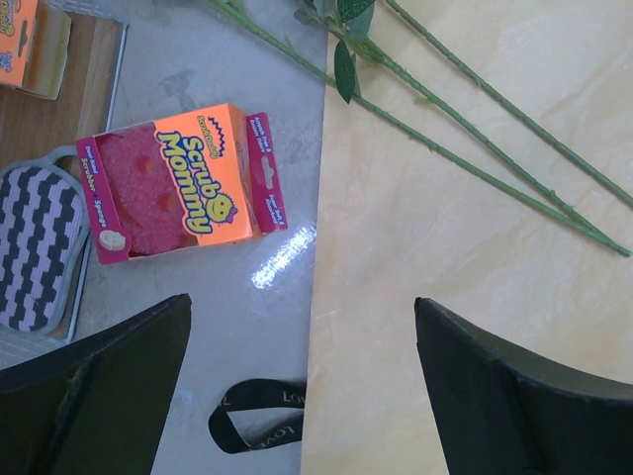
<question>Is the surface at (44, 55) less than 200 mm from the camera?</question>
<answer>No</answer>
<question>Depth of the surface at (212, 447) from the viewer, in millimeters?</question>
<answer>350 mm</answer>
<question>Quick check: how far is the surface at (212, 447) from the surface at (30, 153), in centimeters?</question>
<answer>31.3 cm</answer>
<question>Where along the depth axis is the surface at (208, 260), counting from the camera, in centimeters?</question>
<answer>34.0 cm</answer>
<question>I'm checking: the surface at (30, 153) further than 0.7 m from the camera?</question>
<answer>No</answer>
